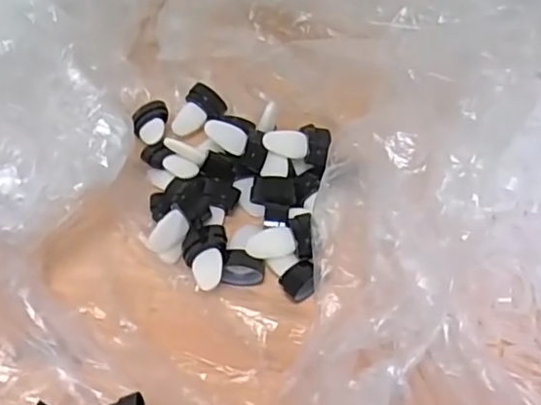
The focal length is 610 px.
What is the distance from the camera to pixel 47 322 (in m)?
0.368

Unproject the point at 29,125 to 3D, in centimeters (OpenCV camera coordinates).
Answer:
(-15.9, -5.1, 40.5)

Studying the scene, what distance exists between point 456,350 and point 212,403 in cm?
14.5

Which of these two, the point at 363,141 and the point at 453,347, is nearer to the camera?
the point at 453,347

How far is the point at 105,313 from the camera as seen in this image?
0.387m

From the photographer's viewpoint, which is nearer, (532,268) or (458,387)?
(458,387)

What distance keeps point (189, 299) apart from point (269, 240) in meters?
0.067

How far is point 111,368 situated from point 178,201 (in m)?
0.121

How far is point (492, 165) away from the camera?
380 millimetres

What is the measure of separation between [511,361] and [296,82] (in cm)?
24.4

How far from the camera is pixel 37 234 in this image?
1.199ft

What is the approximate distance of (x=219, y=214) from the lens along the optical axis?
44.4cm

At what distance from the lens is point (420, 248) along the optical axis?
1.269 feet

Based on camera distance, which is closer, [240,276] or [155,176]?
[240,276]

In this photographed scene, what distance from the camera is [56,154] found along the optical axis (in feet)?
1.268

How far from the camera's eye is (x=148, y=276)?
1.356 ft

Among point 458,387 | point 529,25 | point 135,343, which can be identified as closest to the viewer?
point 458,387

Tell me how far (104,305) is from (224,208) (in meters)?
0.113

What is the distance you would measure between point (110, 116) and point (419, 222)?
0.211 metres

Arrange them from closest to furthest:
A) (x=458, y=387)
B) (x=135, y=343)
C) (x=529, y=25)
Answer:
(x=458, y=387), (x=135, y=343), (x=529, y=25)

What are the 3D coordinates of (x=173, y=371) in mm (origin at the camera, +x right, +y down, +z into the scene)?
(-59, 103, 371)

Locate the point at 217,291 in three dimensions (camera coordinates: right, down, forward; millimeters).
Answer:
(-35, 60, 410)

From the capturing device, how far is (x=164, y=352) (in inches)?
14.94
